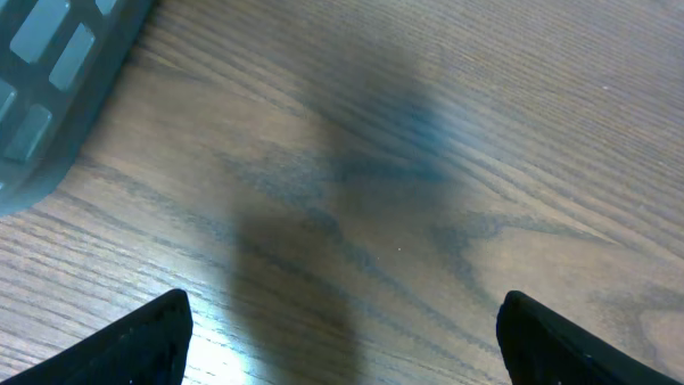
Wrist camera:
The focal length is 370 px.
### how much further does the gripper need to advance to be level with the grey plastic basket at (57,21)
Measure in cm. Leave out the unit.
7.3

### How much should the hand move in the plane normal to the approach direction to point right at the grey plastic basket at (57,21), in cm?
10.2 to the left, then 6.6 up

